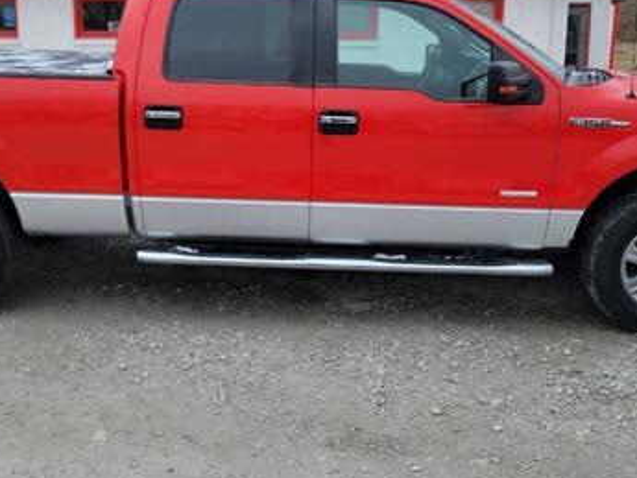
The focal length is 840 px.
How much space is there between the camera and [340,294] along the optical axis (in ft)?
18.0

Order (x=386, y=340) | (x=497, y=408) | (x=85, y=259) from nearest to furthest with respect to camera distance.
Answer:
(x=497, y=408) < (x=386, y=340) < (x=85, y=259)

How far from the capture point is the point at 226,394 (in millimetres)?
4145

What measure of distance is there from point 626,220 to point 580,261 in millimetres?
358

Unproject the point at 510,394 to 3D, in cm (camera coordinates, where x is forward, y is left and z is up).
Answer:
(421, -92, -74)

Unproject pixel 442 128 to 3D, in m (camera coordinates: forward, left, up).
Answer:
(4.65, -0.68, 0.61)

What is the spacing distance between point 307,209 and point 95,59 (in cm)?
188

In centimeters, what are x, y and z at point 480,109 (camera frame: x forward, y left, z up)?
(463, -89, 71)

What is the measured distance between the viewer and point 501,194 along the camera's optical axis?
4734 millimetres

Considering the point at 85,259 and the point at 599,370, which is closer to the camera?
the point at 599,370

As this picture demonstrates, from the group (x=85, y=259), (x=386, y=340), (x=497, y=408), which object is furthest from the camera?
(x=85, y=259)

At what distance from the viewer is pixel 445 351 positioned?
4672 mm

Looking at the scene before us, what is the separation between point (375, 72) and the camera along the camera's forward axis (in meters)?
4.75

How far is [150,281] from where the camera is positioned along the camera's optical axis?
5.70m

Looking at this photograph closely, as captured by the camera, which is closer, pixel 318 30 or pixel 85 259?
pixel 318 30

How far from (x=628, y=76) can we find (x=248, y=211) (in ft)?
8.39

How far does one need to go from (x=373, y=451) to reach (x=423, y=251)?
1561mm

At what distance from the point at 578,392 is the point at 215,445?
5.88 ft

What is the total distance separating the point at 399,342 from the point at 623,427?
127 cm

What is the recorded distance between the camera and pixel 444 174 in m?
4.71

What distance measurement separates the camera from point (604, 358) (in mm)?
4599

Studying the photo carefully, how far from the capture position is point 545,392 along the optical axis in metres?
4.23

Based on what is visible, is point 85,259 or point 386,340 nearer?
point 386,340
